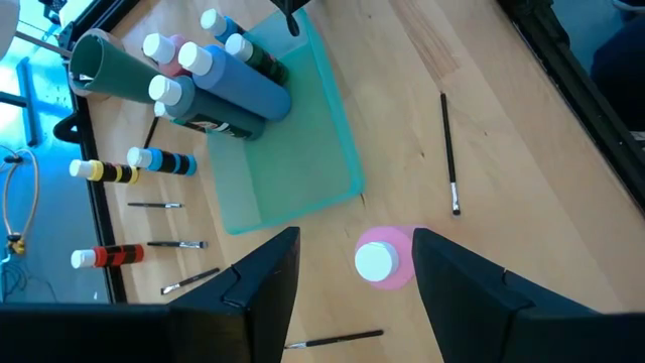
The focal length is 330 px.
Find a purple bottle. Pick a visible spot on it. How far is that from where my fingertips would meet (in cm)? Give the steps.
Where the fingertips would meet: at (355, 242), depth ~ 11.0 cm
Purple bottle: at (223, 76), depth ~ 35.3 cm
Ahead = object depth - fingertip depth = 35.3 - 11.0 = 24.3 cm
Right of the fingertips ~ -12.1 cm
Down from the fingertips ~ -13.7 cm
Distance = sqrt(ahead**2 + right**2 + down**2) = sqrt(24.3**2 + (-12.1)**2 + (-13.7)**2) = 30.4 cm
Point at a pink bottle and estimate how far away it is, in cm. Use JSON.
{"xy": [162, 46], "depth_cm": 36.0}
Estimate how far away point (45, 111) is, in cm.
244.6
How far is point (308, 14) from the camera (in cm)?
47.3
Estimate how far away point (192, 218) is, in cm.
53.0
